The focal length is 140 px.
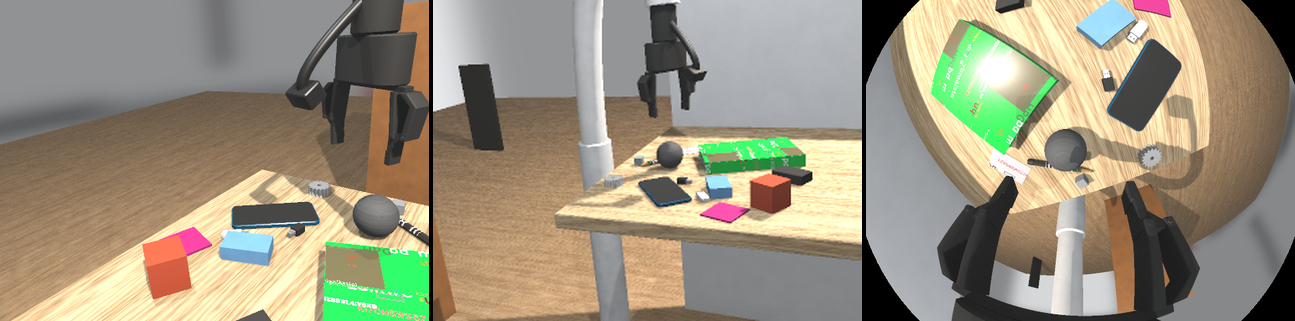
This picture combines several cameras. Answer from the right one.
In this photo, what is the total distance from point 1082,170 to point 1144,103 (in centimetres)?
15.5

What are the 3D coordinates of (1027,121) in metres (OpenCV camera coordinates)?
(-0.085, -0.063, 0.212)

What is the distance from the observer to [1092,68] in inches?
6.62

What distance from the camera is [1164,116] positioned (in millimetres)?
203

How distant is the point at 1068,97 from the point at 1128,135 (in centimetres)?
11.5

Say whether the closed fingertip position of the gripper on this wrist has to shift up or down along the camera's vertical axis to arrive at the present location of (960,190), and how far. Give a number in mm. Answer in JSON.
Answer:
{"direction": "down", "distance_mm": 68}

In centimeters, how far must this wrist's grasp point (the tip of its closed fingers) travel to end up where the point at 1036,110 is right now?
14.8

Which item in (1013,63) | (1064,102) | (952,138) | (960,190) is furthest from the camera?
(960,190)

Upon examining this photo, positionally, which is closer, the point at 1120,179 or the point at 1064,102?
the point at 1064,102

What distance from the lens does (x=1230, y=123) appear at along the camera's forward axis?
0.814 metres

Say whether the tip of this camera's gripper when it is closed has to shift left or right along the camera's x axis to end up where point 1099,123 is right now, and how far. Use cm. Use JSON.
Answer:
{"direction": "right", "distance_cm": 4.0}

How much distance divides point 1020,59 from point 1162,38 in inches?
8.22

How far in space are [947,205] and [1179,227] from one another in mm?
2790

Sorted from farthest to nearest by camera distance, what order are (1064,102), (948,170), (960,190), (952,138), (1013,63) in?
(960,190), (948,170), (952,138), (1064,102), (1013,63)

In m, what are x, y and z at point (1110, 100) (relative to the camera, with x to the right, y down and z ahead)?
(0.044, -0.089, 0.194)

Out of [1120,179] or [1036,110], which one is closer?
[1036,110]

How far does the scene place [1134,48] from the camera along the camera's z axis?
0.147 metres

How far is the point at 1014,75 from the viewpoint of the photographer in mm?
148

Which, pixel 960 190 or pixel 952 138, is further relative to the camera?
pixel 960 190

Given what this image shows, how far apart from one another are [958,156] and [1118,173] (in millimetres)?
364

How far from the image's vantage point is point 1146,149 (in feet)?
0.755

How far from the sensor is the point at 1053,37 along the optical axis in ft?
0.460

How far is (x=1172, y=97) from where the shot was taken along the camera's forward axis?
184mm

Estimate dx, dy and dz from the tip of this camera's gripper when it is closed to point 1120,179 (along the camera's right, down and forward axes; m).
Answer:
(0.091, 0.017, 0.169)

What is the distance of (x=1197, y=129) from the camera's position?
212mm

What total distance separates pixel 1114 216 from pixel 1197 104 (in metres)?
1.100

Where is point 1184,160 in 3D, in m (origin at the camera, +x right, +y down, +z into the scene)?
(0.957, -0.003, 1.057)
